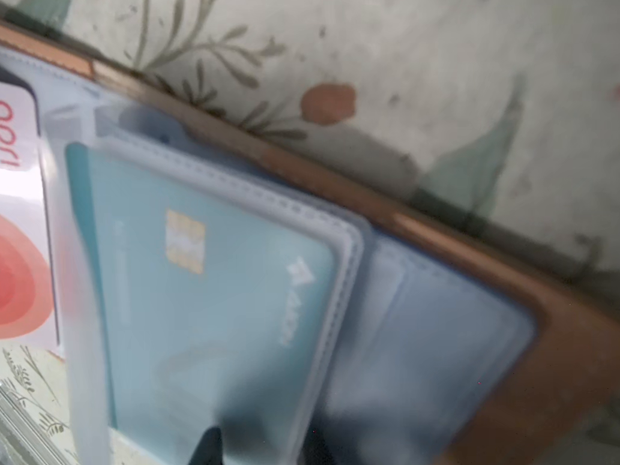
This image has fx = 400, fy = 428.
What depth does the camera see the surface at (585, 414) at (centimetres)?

The distance from the camera to the surface at (585, 414) is 6.6 cm.

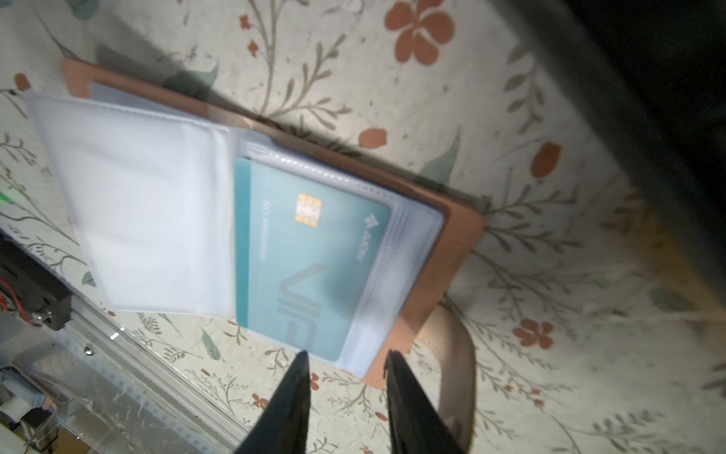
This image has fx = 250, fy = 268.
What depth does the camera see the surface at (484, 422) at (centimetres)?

The distance from the camera to the surface at (484, 422) is 12.5 cm.

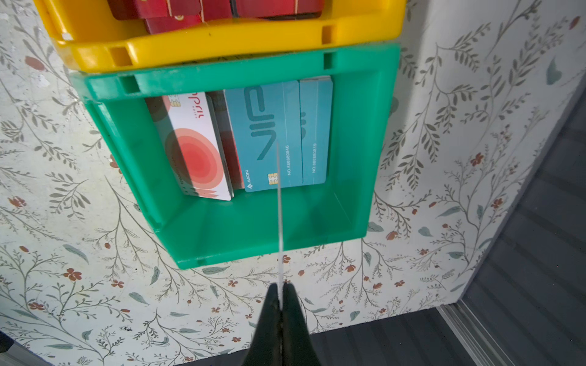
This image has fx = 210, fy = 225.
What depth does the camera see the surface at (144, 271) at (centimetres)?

The distance from the camera to the surface at (144, 271) is 25.2 cm.

